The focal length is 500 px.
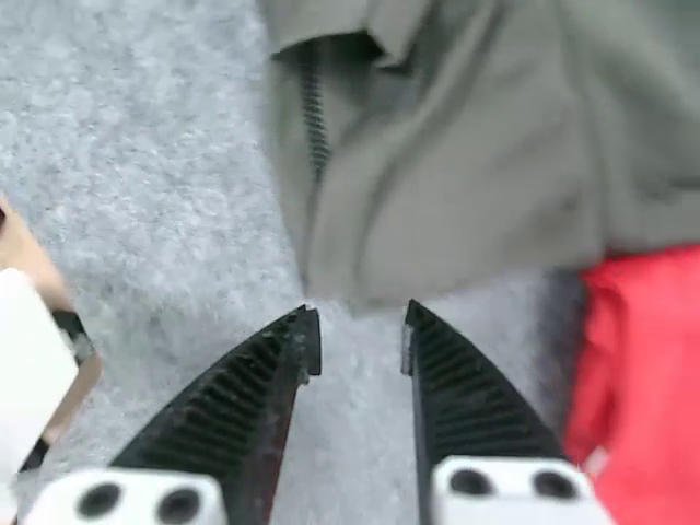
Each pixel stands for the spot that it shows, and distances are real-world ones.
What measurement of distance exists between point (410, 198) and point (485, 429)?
0.322 feet

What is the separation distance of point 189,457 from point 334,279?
0.342 ft

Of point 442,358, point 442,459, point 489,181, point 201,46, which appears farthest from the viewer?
point 489,181

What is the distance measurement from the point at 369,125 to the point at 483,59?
0.040 metres

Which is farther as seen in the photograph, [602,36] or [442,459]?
[602,36]

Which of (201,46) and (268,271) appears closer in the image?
(201,46)

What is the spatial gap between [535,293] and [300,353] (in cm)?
11.2

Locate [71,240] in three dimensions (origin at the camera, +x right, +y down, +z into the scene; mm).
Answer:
(-90, -5, 166)

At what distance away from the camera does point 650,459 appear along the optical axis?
20.2cm

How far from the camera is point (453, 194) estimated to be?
6.82 inches

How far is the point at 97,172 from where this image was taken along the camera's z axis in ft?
0.516

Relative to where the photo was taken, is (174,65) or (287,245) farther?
(287,245)

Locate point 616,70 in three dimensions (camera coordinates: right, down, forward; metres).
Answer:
(0.087, -0.060, 0.160)

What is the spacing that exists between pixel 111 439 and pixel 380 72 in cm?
17.5

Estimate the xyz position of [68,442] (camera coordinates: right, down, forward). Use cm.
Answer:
(-11.1, 7.5, 20.0)

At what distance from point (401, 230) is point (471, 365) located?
0.079m

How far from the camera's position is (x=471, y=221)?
0.178 meters

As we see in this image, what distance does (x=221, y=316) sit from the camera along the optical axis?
0.604ft

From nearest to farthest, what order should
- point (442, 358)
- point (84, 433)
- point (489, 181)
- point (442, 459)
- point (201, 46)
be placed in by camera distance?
point (442, 459), point (442, 358), point (201, 46), point (489, 181), point (84, 433)

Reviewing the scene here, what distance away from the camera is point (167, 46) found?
0.144m

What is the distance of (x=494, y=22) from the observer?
15.0 cm

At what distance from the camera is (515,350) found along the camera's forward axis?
0.676ft

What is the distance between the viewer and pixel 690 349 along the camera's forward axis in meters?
0.176
